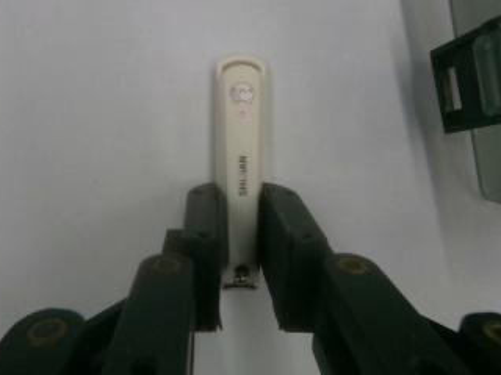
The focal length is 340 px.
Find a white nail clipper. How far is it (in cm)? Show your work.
Position in the image: (241, 69)
Edges: (241, 55), (241, 286)
Size in the image = 286 − 55 = 231 px
Real size ≈ 6.5 cm
Distance = focal length × real size ÷ size in the image = 340 × 6.5 ÷ 231 = 9.6 cm
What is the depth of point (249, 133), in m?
0.086
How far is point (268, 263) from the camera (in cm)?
8.2
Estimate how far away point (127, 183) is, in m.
0.107
